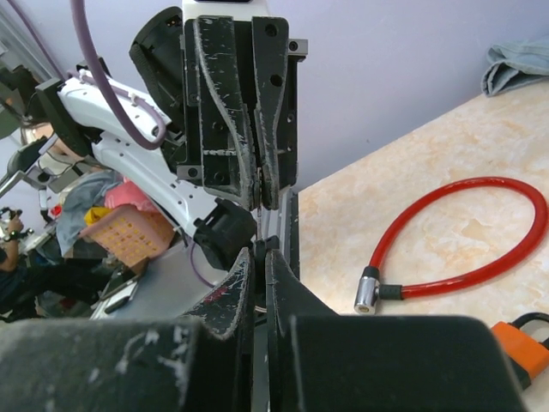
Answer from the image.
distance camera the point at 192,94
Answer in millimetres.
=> 201
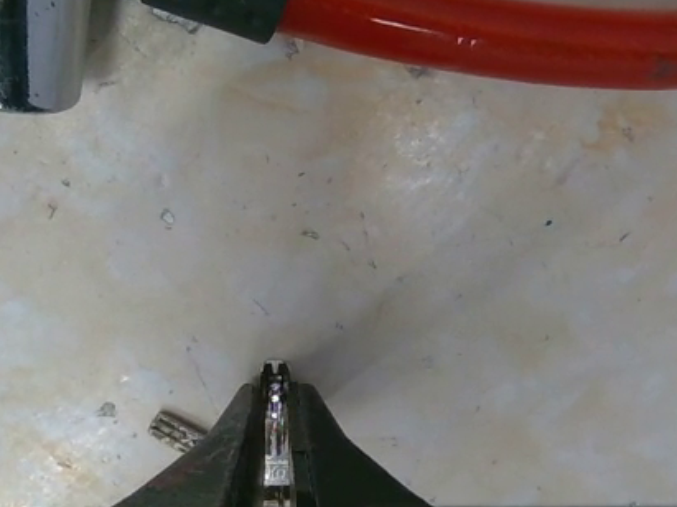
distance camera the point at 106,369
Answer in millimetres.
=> 142
